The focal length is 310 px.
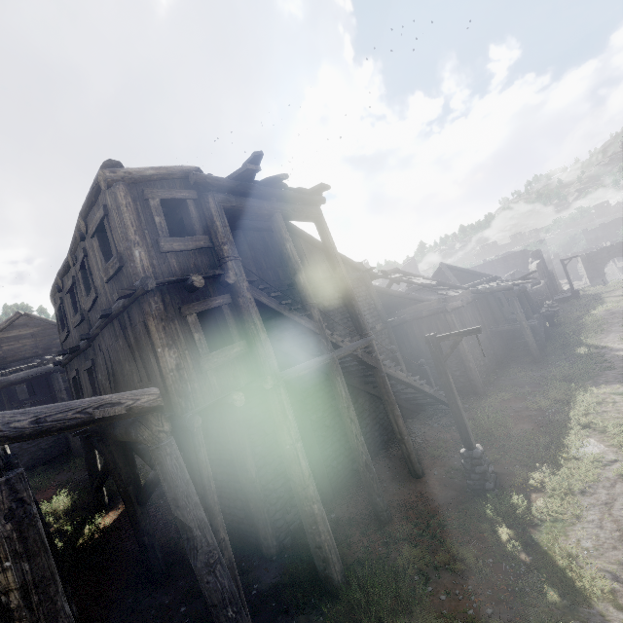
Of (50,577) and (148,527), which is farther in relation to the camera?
(148,527)

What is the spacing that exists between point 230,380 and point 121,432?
90.1 inches

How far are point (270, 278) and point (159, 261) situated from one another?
5.22 meters

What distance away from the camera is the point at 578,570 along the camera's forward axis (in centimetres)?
584

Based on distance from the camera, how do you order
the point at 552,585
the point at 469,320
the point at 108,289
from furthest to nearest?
the point at 469,320, the point at 108,289, the point at 552,585

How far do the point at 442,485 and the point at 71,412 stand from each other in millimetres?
10362

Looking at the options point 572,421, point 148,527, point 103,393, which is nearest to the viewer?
point 148,527

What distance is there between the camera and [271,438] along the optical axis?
967 cm

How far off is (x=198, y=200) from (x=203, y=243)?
129 cm

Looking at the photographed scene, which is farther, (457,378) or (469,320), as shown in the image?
(469,320)

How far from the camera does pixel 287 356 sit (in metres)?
11.2

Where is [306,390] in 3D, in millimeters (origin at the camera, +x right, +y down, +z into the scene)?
(-194, 2879, 11305)

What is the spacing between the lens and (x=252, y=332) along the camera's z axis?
7793 millimetres

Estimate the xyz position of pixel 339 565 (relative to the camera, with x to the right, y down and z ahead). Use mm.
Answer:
(645, 5899, 7246)

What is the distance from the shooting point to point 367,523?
919 centimetres

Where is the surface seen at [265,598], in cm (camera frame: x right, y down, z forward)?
(-110, 682, 741)

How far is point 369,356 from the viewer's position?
10.9 metres

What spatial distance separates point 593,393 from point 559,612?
10562mm

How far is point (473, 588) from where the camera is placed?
629cm

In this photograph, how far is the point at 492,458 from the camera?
10672 mm

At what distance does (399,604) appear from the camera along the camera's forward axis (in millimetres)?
6121

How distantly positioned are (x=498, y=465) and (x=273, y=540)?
295 inches

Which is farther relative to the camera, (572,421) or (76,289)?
(572,421)
